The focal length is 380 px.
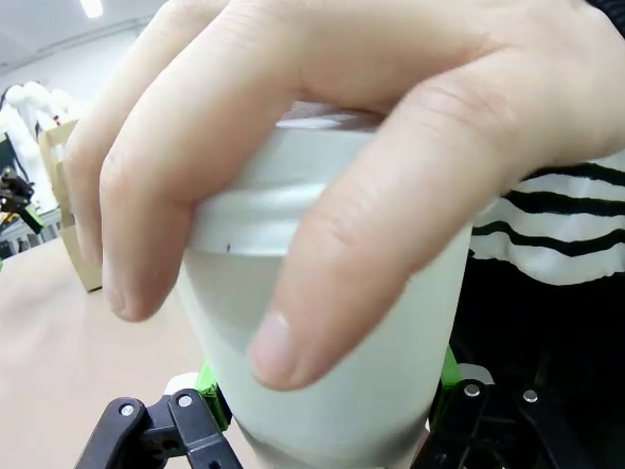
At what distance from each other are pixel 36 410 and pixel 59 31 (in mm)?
5602

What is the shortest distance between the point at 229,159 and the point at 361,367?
0.163ft

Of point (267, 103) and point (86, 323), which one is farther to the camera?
point (86, 323)

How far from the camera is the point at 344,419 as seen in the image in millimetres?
85

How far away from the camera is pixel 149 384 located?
28.1 cm

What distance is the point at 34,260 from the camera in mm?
628

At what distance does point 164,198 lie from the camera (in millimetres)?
62

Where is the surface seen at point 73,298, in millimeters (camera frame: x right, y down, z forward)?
(-326, 86, 453)

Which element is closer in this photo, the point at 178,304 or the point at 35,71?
the point at 178,304

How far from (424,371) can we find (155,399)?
25.0 centimetres

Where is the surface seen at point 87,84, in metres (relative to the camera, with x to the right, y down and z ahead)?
(-3.455, -2.331, 4.928)

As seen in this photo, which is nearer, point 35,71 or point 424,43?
point 424,43

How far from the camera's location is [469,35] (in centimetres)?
6.2

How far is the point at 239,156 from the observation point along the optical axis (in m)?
0.062

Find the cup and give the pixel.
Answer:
[372,383]

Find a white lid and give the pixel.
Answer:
(253,202)

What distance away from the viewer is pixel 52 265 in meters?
0.584

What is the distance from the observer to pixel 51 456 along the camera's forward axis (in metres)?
0.207

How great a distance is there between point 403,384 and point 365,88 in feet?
0.214
